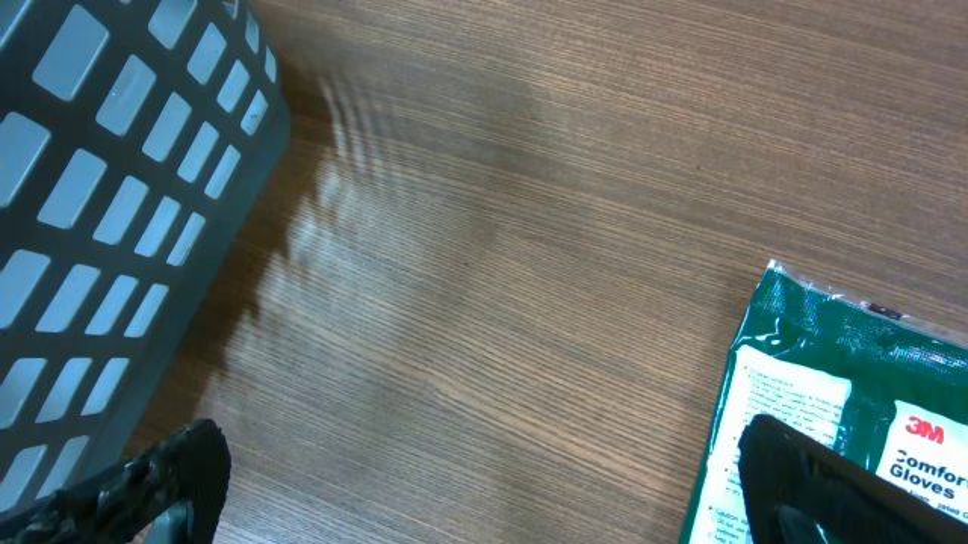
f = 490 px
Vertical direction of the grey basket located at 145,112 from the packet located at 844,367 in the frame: up
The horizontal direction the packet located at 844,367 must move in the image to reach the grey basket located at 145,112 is left.
